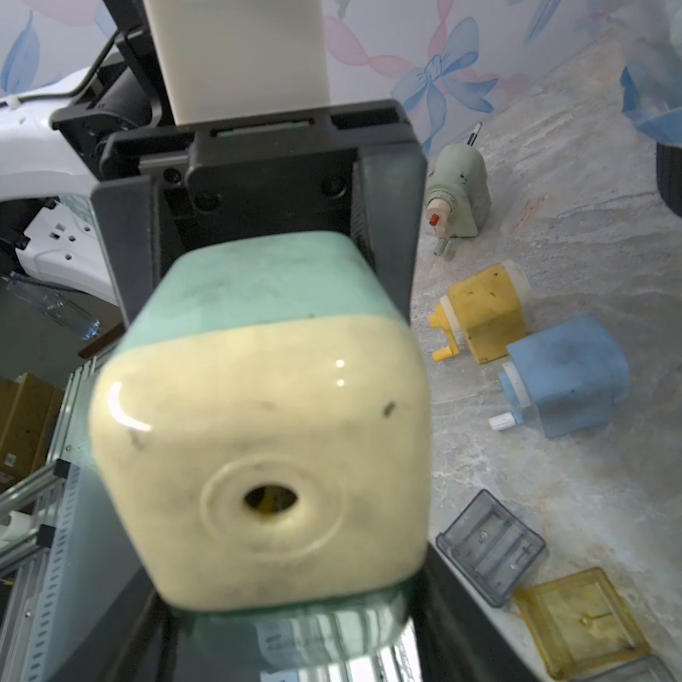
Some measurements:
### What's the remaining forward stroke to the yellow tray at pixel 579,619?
9.4 cm

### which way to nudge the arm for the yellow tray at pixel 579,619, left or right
right

